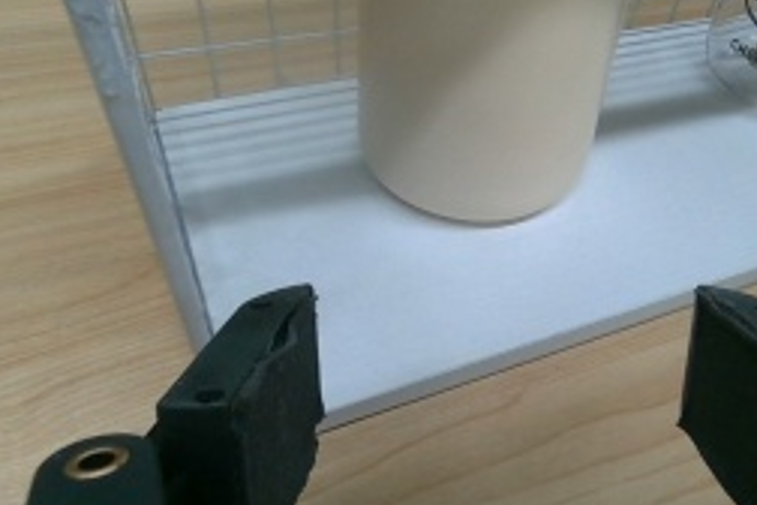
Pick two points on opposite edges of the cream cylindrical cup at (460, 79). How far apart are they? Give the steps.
Actual size ≈ 7.8 cm
Opposite edges: (358, 79), (605, 79)
Size in the image = 605 − 358 = 247 px
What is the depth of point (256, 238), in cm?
21.4
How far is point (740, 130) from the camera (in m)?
0.276
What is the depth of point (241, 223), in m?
0.218
